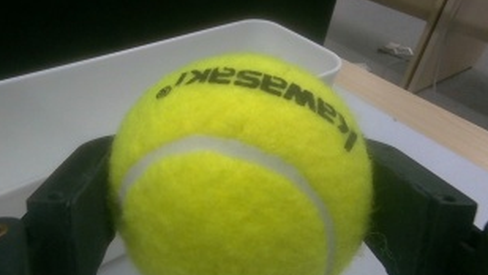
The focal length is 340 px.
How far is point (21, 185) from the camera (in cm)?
14.5
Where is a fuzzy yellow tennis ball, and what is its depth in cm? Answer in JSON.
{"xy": [242, 165], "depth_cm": 5.9}
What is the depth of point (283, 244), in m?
0.060
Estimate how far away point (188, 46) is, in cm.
26.7
